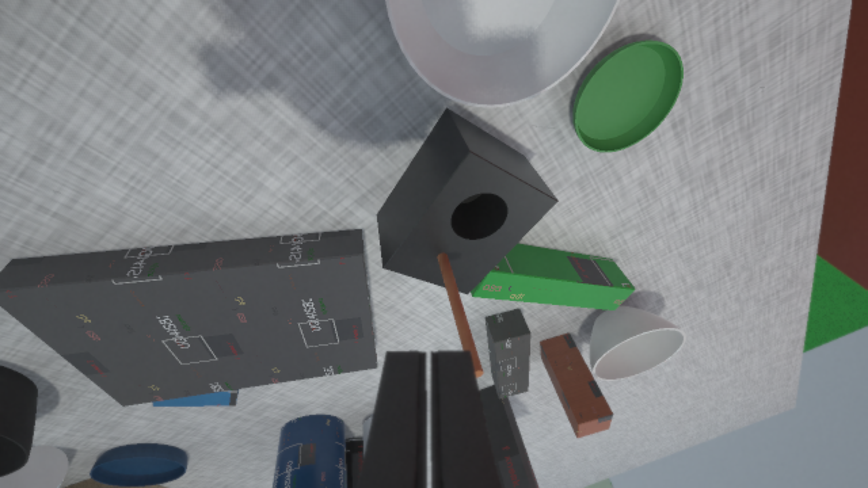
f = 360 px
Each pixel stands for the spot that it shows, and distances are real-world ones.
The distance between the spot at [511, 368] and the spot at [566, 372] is 5.4 cm.
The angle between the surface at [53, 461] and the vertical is 0°.
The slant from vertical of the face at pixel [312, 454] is 2°.
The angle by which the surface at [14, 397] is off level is 70°.
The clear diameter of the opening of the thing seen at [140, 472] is 7.9 cm.
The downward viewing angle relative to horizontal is 46°.
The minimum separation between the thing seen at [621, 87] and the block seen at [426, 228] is 3.0 cm.
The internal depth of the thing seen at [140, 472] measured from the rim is 1.1 cm.
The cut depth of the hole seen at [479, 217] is 3.3 cm.
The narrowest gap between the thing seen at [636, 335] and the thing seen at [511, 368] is 5.8 cm.
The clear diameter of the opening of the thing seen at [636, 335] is 8.5 cm.
